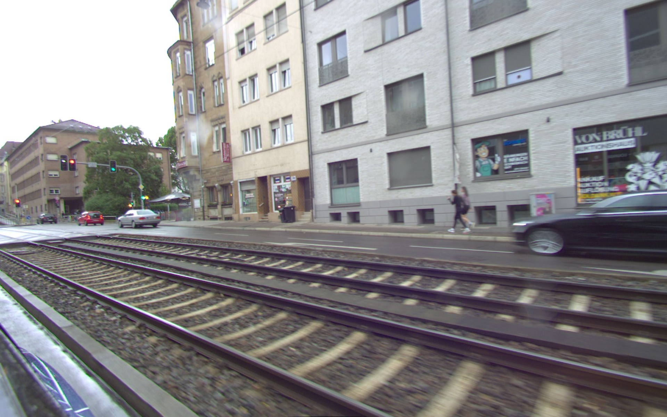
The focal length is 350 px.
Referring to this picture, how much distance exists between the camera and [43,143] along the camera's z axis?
68652 millimetres

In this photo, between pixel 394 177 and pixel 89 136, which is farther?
pixel 89 136

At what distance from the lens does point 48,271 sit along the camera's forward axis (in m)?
9.57

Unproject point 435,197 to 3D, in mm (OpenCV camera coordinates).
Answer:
(4973, -426, 16045)

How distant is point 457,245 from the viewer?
36.0 ft

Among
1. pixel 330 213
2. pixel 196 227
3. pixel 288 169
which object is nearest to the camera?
pixel 330 213

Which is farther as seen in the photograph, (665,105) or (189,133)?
(189,133)

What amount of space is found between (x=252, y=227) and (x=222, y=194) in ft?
24.8

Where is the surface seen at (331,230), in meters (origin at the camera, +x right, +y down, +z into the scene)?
(0.14, 1.11, 17.27)

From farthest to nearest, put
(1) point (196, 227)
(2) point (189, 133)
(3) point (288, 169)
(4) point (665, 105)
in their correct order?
1. (2) point (189, 133)
2. (1) point (196, 227)
3. (3) point (288, 169)
4. (4) point (665, 105)

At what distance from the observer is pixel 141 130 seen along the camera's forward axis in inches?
2390

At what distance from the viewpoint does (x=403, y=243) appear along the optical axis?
1191cm

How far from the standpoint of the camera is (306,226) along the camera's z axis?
65.8 ft

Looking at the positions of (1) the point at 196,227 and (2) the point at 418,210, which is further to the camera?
(1) the point at 196,227

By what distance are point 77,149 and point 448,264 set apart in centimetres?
8226

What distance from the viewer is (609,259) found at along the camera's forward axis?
7535 millimetres

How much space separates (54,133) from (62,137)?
143 cm

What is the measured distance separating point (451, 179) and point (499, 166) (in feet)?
6.51

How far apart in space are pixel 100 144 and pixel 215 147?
53195 mm

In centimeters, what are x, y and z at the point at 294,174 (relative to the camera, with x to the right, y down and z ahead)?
(-222, -204, 2237)

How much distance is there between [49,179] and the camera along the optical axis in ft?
226

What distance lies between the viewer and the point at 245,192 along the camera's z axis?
26254 millimetres

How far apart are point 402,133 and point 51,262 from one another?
15.0 metres
